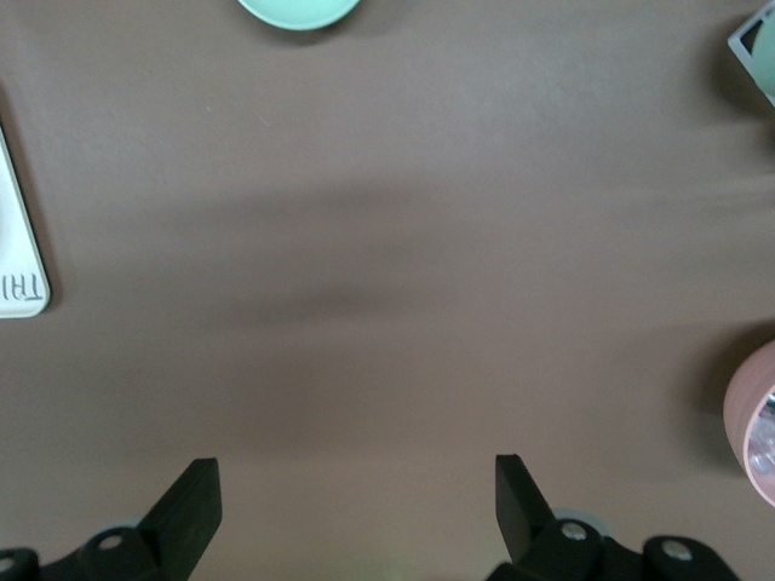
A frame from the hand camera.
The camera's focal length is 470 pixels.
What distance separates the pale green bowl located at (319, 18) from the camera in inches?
approx. 15.7 inches
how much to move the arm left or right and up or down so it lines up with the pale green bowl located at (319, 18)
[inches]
left 1.9 inches; up 10.4 inches
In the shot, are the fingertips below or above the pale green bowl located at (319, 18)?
below
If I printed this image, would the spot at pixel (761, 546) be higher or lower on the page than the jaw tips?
lower
